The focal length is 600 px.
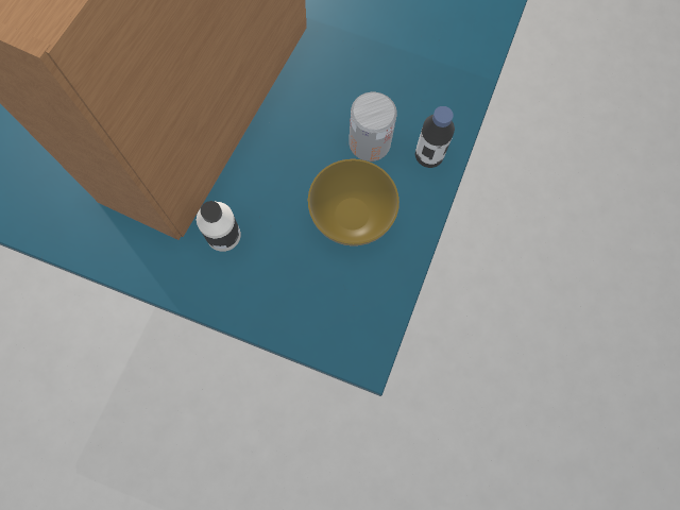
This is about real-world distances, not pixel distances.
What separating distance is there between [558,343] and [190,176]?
136.7cm

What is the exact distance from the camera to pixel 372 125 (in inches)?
37.41

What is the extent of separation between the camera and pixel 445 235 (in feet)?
6.44

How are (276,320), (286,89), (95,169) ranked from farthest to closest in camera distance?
(286,89) → (276,320) → (95,169)

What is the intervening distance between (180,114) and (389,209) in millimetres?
366

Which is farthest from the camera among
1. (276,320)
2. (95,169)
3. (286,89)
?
(286,89)

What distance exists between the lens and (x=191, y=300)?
97.7 centimetres

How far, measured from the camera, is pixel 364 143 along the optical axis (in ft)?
3.25

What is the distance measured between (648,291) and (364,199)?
1.33 m

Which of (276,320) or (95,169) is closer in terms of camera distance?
(95,169)

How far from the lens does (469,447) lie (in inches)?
69.70

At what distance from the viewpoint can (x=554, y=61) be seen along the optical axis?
216.5 centimetres

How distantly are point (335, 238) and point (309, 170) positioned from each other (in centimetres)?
16.4

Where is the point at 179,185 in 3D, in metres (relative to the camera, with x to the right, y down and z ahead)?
(-0.237, -0.103, 0.902)

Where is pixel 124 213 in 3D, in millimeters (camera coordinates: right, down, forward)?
(-350, -69, 999)

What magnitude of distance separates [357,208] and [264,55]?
11.55 inches

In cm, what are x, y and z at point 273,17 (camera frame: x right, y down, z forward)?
(-10.5, -37.7, 96.1)

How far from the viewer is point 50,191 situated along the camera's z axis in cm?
102.6

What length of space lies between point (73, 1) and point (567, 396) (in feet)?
5.61

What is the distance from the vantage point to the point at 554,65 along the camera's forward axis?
7.087 ft

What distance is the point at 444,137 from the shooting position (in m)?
0.95
